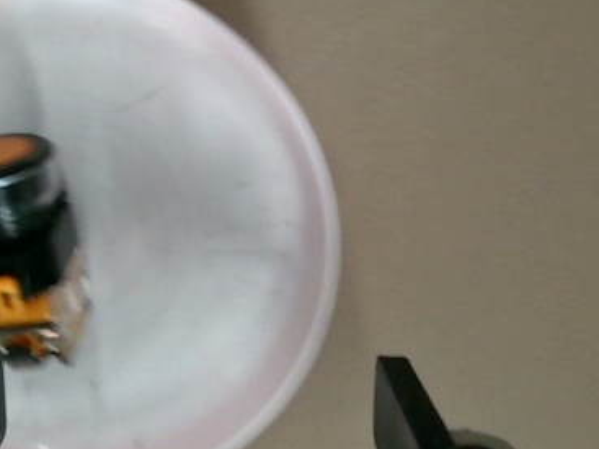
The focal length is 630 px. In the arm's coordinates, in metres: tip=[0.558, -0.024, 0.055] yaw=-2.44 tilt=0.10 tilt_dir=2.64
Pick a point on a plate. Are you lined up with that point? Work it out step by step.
Plate: pixel (201, 237)
Going straight down, the gripper lands at: (199, 275)
Error right in the image ≈ 0.002 m
Error up in the image ≈ 0.014 m
Image right, in the arm's axes = (cos(yaw), sin(yaw)) = (cos(-2.44), sin(-2.44)) = (-0.764, -0.645)
Image up, in the arm's axes = (-sin(yaw), cos(yaw)) = (0.645, -0.764)
Move = error right × image right + error up × image up = 0.002 × (-0.764, -0.645) + 0.014 × (0.645, -0.764) = (0.008, -0.012) m
New position = tip + move = (0.558, -0.024) + (0.008, -0.012) = (0.566, -0.036) m
Length of the move = √(0.008² + (-0.012)²) = 0.014 m
Lined up (within 0.02 m)? 0.014 < 0.02, so yes
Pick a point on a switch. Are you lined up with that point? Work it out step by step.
Switch: pixel (5, 237)
Going straight down, the gripper lands at: (199, 275)
Error right in the image ≈ -0.055 m
Error up in the image ≈ 0.028 m
Image right, in the arm's axes = (cos(yaw), sin(yaw)) = (cos(-2.44), sin(-2.44)) = (-0.764, -0.645)
Image up, in the arm's axes = (-sin(yaw), cos(yaw)) = (0.645, -0.764)
Move = error right × image right + error up × image up = -0.055 × (-0.764, -0.645) + 0.028 × (0.645, -0.764) = (0.060, 0.014) m
New position = tip + move = (0.558, -0.024) + (0.060, 0.014) = (0.618, -0.010) m
Length of the move = √(0.060² + 0.014²) = 0.062 m
Lined up (within 0.02 m)? 0.062 ≥ 0.02, so no
